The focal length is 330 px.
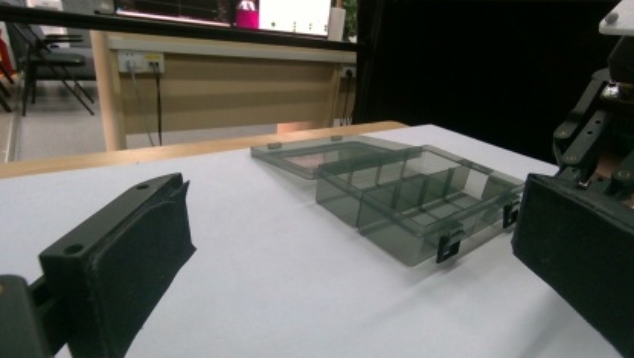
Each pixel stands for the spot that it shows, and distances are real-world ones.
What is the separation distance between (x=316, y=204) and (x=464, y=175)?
7.73 inches

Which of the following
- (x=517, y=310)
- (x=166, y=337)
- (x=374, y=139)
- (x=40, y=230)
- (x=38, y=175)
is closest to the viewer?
(x=166, y=337)

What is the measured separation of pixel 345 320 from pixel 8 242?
25.7 centimetres

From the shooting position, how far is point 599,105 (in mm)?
214

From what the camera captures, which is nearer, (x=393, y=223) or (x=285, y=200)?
(x=393, y=223)

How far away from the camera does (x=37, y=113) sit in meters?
2.584

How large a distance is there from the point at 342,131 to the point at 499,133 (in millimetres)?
509

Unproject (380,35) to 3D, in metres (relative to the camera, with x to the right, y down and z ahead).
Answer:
(0.226, -0.512, 1.180)

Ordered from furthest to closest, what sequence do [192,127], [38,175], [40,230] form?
[192,127] → [38,175] → [40,230]

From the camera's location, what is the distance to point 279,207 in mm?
335

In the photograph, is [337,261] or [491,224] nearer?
[337,261]

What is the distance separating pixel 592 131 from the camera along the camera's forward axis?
0.208 metres

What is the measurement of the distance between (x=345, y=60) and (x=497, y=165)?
1.424 metres

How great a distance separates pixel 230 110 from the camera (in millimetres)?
1614

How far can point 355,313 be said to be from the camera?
0.221 m

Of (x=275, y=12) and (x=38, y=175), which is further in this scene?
(x=275, y=12)

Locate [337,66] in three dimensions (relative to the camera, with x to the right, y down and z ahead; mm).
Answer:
(112, -614, 1802)

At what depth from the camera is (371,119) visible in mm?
1249

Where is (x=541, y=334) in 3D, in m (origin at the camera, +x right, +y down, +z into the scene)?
(0.152, 0.105, 0.223)

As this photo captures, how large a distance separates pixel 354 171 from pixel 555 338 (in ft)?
0.755

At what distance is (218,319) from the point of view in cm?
20.4

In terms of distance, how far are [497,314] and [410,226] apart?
0.279ft

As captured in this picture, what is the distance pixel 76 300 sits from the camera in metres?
0.056
